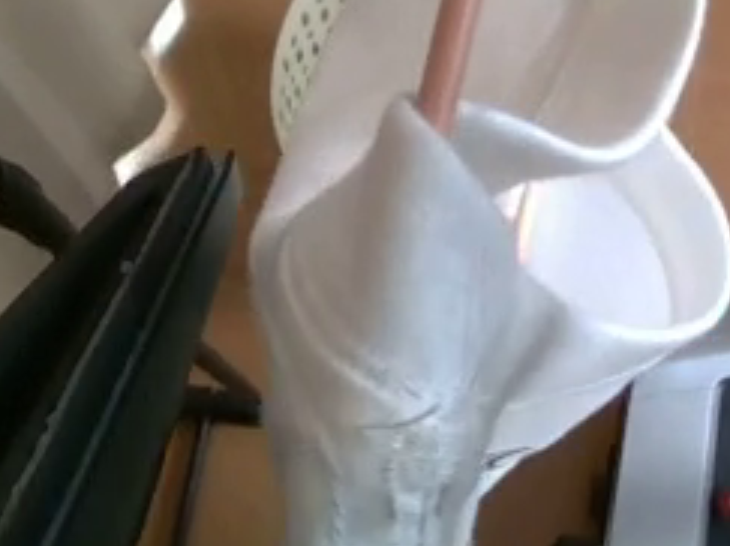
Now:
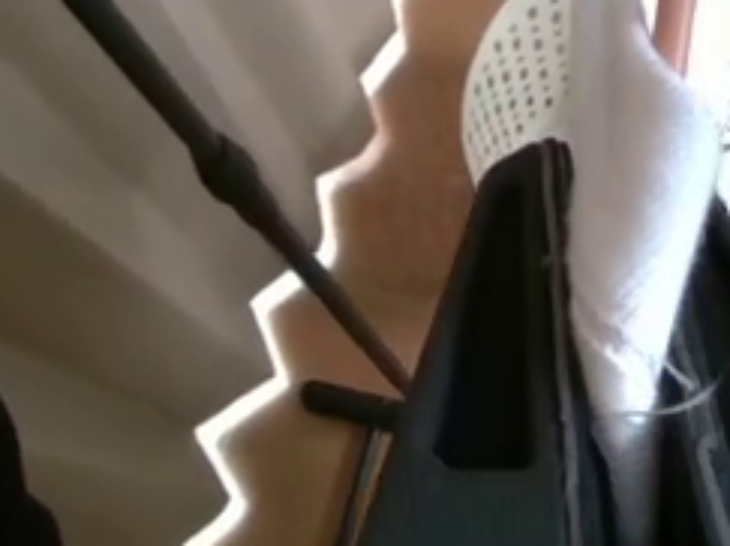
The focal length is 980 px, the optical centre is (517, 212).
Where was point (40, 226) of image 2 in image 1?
out of view
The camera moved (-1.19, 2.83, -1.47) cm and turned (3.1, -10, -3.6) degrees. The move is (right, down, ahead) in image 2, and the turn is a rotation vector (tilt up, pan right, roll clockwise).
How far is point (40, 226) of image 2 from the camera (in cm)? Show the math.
Match in image 1: out of view, so can't triangulate
Depth ≈ 78.3 cm
